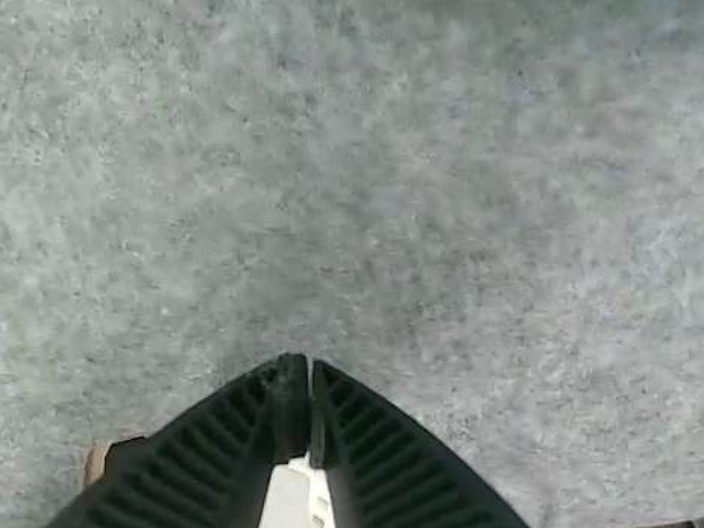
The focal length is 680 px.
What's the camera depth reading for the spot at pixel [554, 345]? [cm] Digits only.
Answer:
22.2
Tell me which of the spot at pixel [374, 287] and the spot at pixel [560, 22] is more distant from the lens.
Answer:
spot at pixel [374, 287]
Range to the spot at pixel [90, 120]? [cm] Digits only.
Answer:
19.5
